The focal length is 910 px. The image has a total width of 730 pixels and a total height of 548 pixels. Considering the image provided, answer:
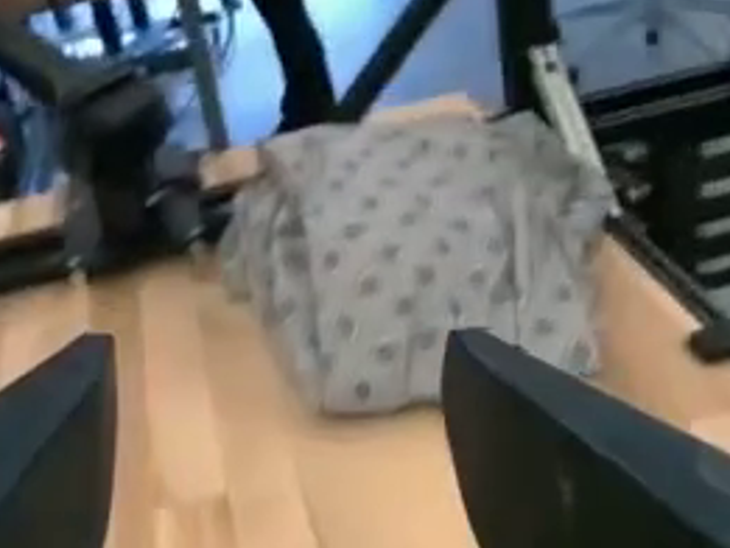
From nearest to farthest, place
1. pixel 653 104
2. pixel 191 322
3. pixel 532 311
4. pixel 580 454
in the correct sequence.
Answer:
1. pixel 580 454
2. pixel 532 311
3. pixel 191 322
4. pixel 653 104

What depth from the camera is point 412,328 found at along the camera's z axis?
23.29 inches

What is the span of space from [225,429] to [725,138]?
1.790 feet

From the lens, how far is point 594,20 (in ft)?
11.524

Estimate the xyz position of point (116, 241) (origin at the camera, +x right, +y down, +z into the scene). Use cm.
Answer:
(-22.1, -2.8, 78.0)

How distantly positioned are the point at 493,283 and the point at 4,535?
56.8 centimetres

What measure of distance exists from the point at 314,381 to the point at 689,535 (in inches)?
20.87

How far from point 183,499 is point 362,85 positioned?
38.8cm

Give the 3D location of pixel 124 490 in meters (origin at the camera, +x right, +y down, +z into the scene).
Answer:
(-0.152, 0.137, 0.562)

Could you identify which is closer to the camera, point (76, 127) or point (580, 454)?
point (580, 454)

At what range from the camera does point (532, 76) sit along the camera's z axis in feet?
2.610

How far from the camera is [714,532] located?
67mm

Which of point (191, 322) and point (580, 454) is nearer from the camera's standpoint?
point (580, 454)

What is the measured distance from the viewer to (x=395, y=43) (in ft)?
2.511

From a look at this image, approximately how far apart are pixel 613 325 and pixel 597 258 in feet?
0.258

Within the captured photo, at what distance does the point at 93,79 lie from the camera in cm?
71.5

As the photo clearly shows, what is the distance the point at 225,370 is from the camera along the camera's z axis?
2.135ft

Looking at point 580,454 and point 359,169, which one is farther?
point 359,169

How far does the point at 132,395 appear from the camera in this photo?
2.095 feet

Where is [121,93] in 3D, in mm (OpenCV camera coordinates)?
(-200, -148, 717)

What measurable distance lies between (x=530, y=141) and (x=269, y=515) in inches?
15.54

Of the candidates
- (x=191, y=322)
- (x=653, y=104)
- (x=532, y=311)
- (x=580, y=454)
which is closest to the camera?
(x=580, y=454)

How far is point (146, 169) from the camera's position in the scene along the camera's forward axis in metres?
0.773
